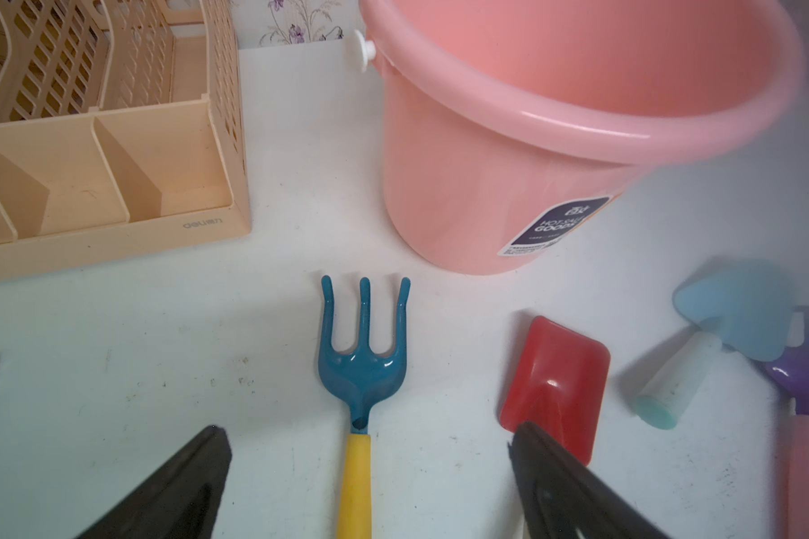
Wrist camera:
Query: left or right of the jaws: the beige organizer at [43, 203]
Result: left
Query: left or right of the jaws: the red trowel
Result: right
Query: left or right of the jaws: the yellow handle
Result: left
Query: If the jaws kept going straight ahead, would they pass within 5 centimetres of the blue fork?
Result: no
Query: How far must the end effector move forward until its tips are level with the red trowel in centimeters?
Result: around 11.9 centimetres
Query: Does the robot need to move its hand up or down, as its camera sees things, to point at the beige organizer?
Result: up
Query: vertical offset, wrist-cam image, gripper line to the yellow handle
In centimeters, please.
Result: down: 13.3 centimetres
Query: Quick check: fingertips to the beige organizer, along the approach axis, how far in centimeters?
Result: around 19.0 centimetres
